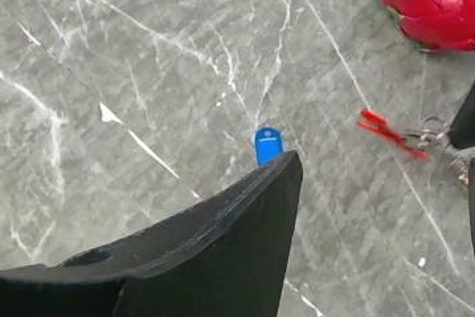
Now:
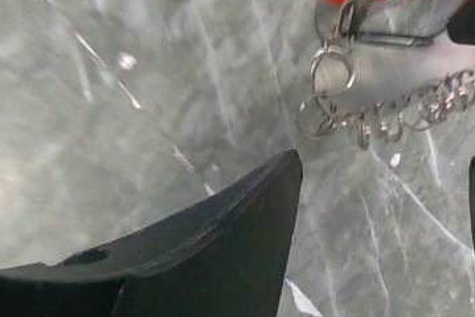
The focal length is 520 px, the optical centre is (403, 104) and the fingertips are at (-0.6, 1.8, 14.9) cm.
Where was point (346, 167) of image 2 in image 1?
[388, 272]
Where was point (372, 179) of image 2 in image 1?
[407, 277]
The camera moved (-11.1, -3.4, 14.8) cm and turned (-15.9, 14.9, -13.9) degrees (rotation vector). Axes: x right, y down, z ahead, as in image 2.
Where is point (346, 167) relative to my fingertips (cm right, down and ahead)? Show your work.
In image 1: (388, 272)
Lens distortion: small
With the camera's turn undone = (388, 272) rotated by (15.9, -14.9, 13.9) degrees = (230, 102)
Disparity in x = 230 - 346 = -116 px
Pixels from centre = 230 - 403 = -173 px
Depth = (focal length * move right - pixels from centre * move ahead) / disparity = (520 * (-11.1) - (-173) * 14.8) / (-116) = (-5772 - (-2560.4)) / (-116) = -3211.6 / (-116) = 27.7 cm
Right of the camera = (x - centre x) * depth / focal length = (346 - 403) * 27.7 / 520 = -3.0 cm
Down from the camera = (y - centre y) * depth / focal length = (167 - 104) * 27.7 / 520 = 3.4 cm
From the fingertips = (right, down, depth) - fingertips = (-3.0, 3.4, 27.7) - (-0.6, 1.8, 14.9) = (-2.4, 1.6, 12.8) cm
Between the fingers? no
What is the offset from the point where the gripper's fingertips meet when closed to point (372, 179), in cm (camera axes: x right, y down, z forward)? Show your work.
In image 1: (407, 277)
Lens distortion: small
With the camera's turn undone = (407, 277) rotated by (15.9, -14.9, 13.9) degrees = (248, 111)
Disparity in x = 248 - 372 = -124 px
Pixels from centre = 248 - 403 = -155 px
Depth = (focal length * move right - pixels from centre * move ahead) / disparity = (520 * (-11.1) - (-155) * 14.8) / (-124) = (-5772 - (-2294)) / (-124) = -3478 / (-124) = 28.0 cm
Right of the camera = (x - centre x) * depth / focal length = (372 - 403) * 28.0 / 520 = -1.7 cm
Down from the camera = (y - centre y) * depth / focal length = (179 - 104) * 28.0 / 520 = 4.0 cm
From the fingertips = (right, down, depth) - fingertips = (-1.7, 4.0, 28.0) - (-0.6, 1.8, 14.9) = (-1.1, 2.2, 13.1) cm
Between the fingers? no
